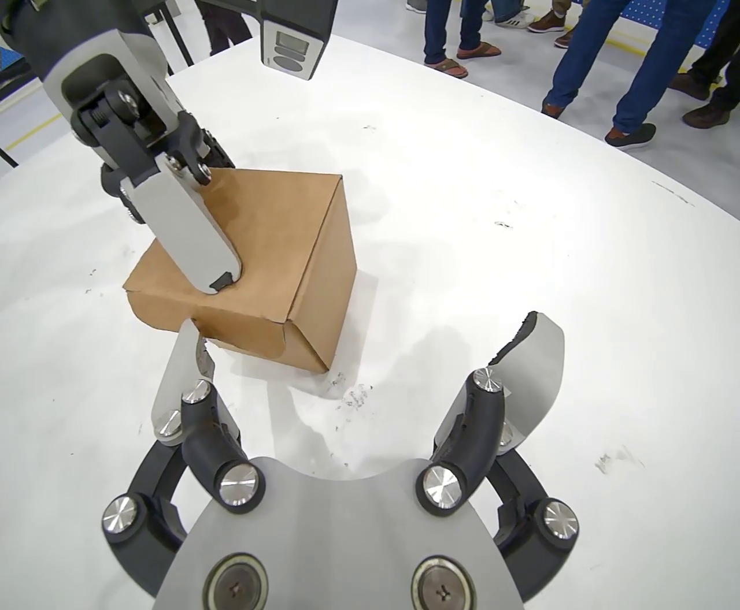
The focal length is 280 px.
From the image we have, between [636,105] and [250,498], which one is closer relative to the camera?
[250,498]

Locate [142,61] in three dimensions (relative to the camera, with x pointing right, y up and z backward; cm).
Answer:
(-9.2, 10.3, -11.2)

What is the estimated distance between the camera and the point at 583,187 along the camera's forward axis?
0.217 meters

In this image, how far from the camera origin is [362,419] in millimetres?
158

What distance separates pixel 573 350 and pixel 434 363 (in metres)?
0.083

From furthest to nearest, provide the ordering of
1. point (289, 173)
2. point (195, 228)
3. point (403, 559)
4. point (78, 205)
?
1. point (78, 205)
2. point (289, 173)
3. point (195, 228)
4. point (403, 559)

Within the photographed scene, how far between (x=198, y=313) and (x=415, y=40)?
2483 millimetres

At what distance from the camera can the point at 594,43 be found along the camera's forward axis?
0.935m

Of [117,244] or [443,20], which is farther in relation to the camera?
[443,20]

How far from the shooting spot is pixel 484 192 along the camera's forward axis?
0.228 meters

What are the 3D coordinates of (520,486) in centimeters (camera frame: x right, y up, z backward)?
(4.4, -5.1, -7.3)

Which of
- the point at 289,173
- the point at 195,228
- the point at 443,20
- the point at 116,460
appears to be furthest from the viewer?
the point at 443,20

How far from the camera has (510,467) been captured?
0.252 feet

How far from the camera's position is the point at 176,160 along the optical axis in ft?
0.369

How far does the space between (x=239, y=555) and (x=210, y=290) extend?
91 millimetres

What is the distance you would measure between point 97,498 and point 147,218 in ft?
0.560

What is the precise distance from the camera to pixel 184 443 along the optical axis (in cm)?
7.3

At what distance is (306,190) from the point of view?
13.6 cm

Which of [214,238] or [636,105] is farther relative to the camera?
[636,105]

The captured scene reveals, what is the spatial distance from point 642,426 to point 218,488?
0.199 metres

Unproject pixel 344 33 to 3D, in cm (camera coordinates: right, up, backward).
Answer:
(-9.7, 200.3, -200.4)

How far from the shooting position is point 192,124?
0.121m

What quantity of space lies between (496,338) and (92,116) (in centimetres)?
22.2
